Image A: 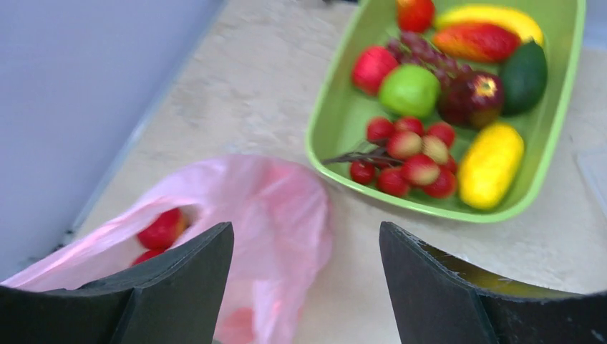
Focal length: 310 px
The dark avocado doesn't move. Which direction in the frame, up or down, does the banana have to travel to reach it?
down

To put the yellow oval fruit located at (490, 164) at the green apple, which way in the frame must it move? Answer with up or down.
up

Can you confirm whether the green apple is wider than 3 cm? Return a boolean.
true

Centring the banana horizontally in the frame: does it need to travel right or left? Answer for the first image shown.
left

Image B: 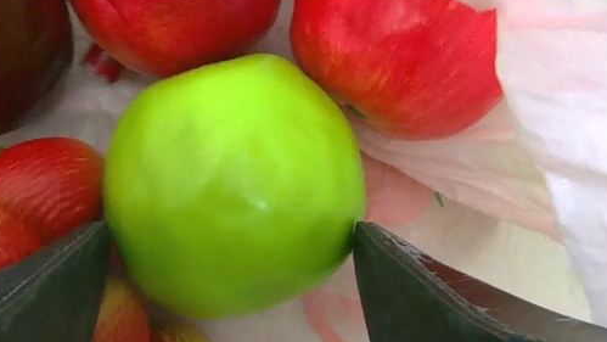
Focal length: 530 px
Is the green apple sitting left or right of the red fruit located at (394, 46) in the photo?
left

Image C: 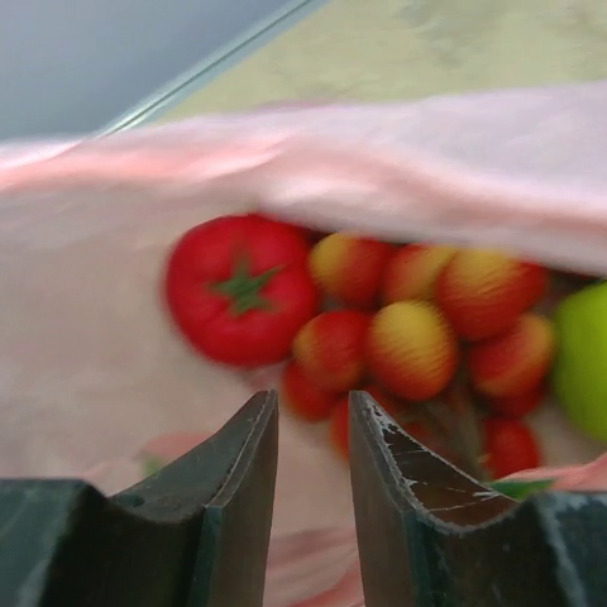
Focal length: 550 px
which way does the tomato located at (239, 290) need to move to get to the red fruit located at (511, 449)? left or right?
right

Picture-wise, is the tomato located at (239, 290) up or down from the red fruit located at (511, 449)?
up

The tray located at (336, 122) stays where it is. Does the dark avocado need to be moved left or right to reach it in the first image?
left

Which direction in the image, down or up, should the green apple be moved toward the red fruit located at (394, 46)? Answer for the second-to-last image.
up

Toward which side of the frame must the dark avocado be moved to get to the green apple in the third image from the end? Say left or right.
left

